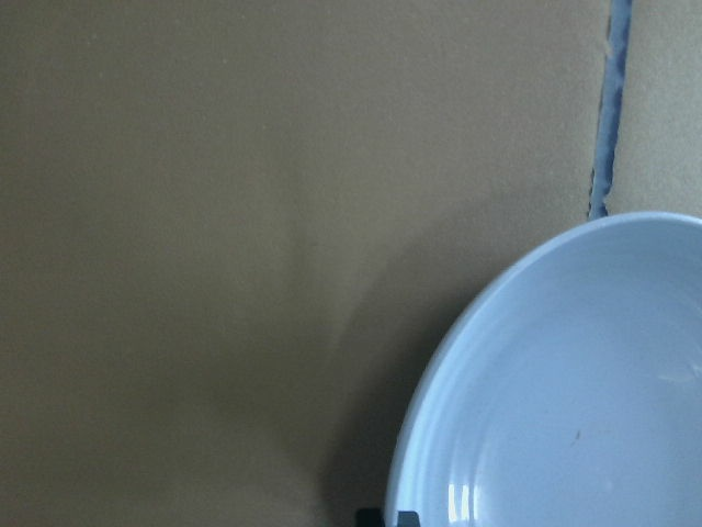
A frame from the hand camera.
Question: Nearer to camera: point (70,467), or point (354,468)? Reply in plain English.
Answer: Point (70,467), by the look of it.

Question: In this picture, how far from the camera is point (642,259)? Reply in plain English.
Answer: I'd say 180 mm.

Question: Is point (572,287) more in the foreground than point (23,44)? Reply YES or NO.
Answer: NO

Question: farther from camera: point (149,384) than point (621,206)? Reply YES or NO.
Answer: NO

